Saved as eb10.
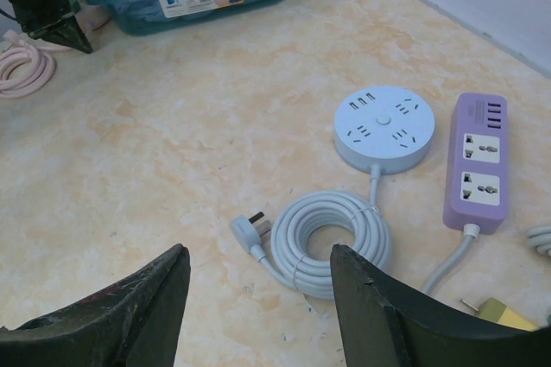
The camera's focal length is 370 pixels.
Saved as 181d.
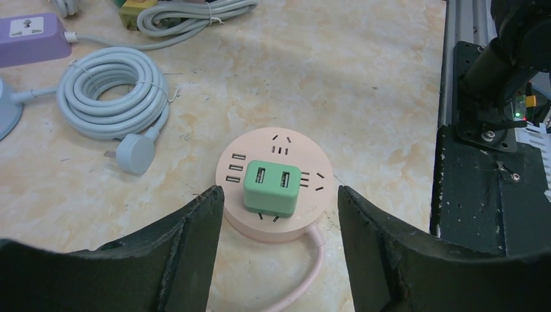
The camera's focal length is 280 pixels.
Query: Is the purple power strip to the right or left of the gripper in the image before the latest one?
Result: right
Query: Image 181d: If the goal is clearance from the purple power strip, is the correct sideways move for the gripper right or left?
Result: right
